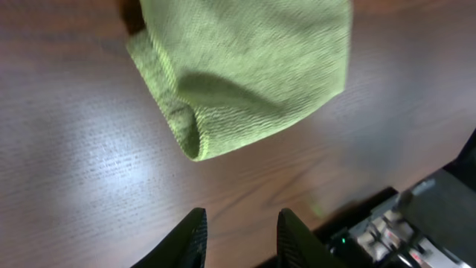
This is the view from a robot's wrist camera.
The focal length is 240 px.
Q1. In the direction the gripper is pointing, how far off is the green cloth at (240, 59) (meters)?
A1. 0.088 meters

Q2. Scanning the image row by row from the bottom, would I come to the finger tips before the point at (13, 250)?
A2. no

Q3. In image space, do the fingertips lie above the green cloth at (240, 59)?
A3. no

